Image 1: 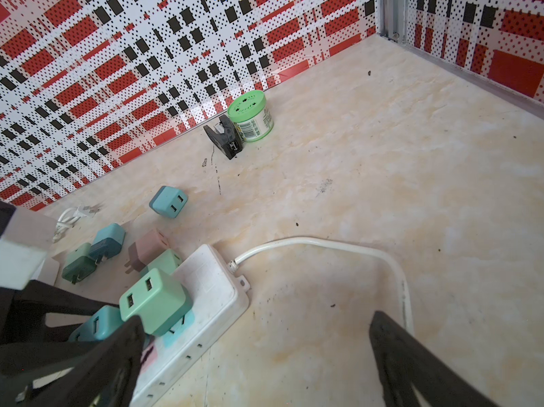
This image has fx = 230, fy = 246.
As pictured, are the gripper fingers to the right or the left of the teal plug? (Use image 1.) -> right
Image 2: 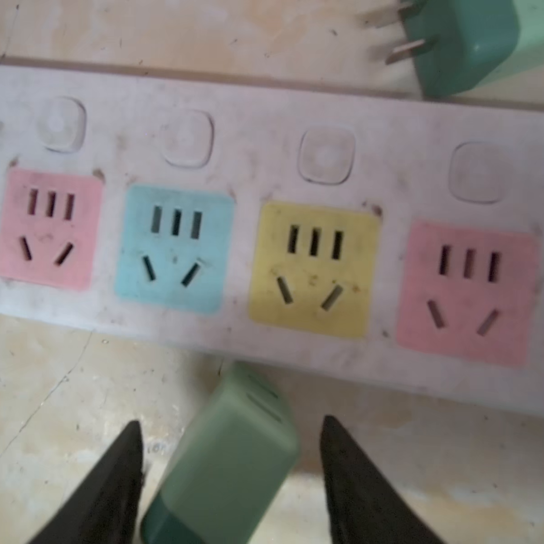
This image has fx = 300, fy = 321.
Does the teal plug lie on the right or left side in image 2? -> right
